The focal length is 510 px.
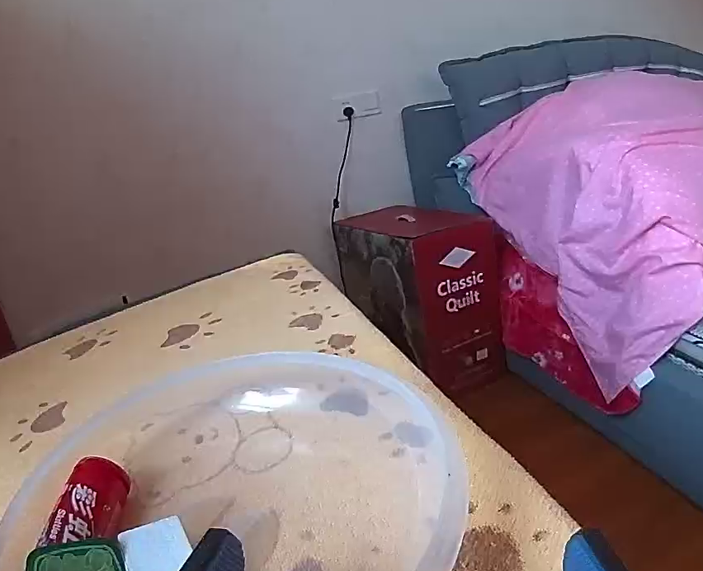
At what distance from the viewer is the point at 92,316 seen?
1609 mm

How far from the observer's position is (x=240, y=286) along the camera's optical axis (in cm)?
53.2

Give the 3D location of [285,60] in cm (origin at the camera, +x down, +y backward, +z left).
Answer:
(-78.5, -163.5, 23.9)

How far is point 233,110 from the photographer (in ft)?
5.324

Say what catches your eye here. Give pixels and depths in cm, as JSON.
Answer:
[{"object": "red tube", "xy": [91, 502], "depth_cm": 20.4}]

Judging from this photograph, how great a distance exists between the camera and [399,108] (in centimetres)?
179.6

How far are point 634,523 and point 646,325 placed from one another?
43.2 centimetres

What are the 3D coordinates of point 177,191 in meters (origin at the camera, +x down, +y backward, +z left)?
(-0.331, -1.623, 0.577)

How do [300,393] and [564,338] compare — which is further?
[564,338]

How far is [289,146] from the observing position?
1.709 m

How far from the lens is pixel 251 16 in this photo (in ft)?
5.120

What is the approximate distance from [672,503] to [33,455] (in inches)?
46.05

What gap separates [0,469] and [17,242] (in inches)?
58.61

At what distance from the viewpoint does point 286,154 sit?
1712mm

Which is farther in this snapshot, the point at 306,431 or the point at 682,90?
the point at 682,90

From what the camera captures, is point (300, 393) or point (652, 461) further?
point (652, 461)

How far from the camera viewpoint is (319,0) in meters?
1.615

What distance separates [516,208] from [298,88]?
84.9 centimetres
